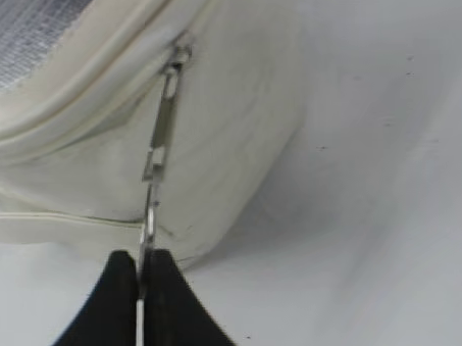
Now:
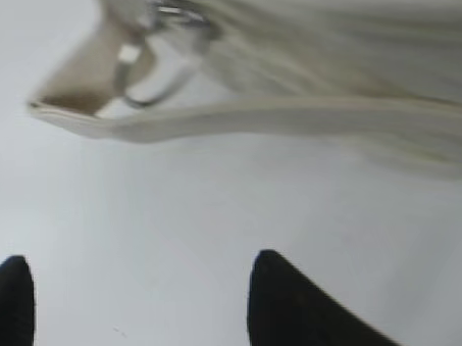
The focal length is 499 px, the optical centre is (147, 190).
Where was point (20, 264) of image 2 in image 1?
on the gripper
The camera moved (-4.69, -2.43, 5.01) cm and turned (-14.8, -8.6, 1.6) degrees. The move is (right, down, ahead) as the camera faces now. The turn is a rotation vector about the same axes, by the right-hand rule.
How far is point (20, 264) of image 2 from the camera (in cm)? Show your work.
Match in image 1: it moves with the camera, so can't triangulate
Depth by eye ≈ 11.1 cm
